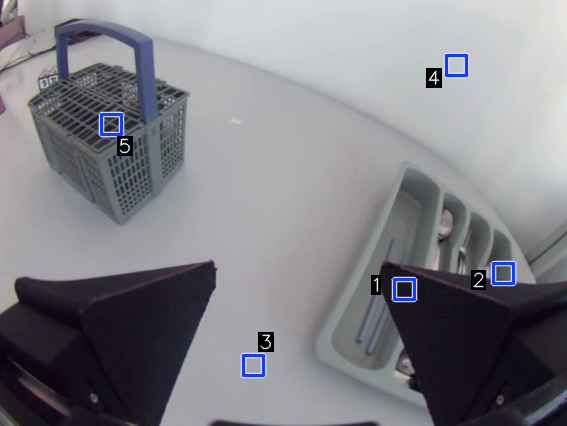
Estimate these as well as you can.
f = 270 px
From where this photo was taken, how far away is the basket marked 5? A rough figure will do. ~228 mm
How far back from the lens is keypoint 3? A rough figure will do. ~239 mm
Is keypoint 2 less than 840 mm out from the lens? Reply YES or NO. YES
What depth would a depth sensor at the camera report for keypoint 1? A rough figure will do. ~81 mm
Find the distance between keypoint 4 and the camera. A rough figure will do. ~459 mm
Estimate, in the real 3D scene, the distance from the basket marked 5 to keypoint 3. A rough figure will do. ~284 mm
